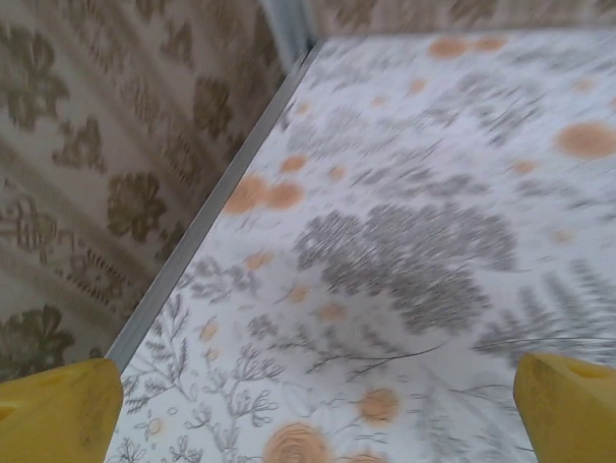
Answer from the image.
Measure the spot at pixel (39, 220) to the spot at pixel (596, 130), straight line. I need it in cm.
~42 cm
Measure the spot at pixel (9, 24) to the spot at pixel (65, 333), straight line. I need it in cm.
~22 cm
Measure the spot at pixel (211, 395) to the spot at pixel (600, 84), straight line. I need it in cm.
~39 cm
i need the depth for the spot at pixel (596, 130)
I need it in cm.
~30 cm
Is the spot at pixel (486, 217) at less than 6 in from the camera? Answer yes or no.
No
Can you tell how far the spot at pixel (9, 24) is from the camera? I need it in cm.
~25 cm
